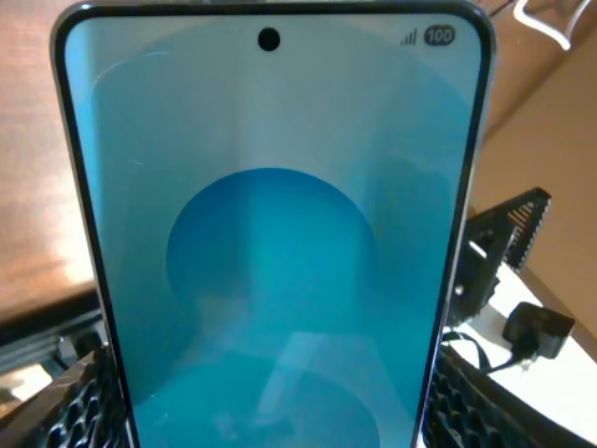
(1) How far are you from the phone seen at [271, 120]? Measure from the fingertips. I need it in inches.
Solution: 2.3 inches.
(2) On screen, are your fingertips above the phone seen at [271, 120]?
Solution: No.
